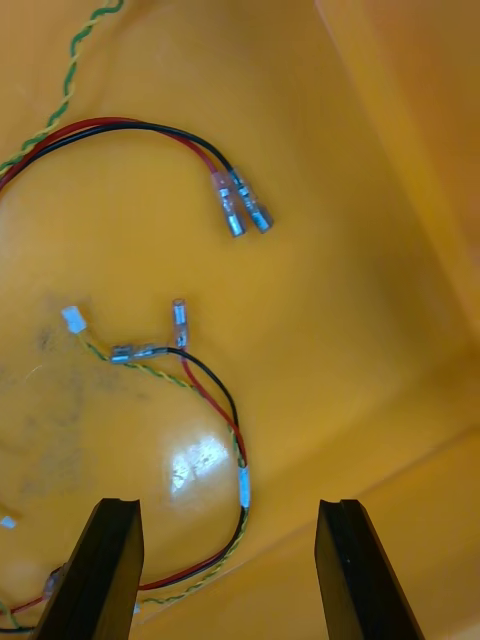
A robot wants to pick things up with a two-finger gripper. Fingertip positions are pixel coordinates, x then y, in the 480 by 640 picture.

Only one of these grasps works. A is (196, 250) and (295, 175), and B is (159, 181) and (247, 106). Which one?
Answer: A

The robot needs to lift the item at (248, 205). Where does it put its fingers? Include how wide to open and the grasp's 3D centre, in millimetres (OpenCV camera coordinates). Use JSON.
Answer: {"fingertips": [[203, 232], [276, 179]], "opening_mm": 29, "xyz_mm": [3, -37, 130]}

